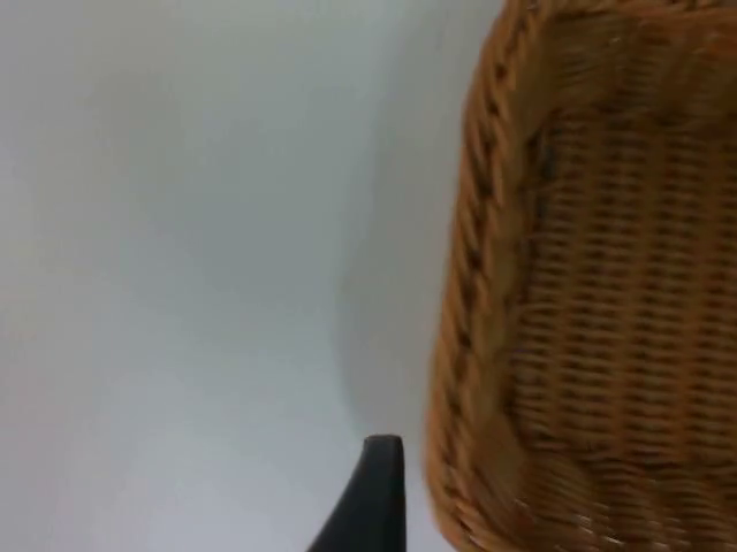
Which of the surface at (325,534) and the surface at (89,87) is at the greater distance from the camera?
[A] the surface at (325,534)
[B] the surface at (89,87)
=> B
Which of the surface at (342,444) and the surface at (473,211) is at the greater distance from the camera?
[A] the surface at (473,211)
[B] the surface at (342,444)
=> B
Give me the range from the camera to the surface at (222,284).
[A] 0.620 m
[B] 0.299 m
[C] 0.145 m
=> B
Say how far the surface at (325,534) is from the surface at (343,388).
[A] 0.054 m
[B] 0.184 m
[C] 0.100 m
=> B
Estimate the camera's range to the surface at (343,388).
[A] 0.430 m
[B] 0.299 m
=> B
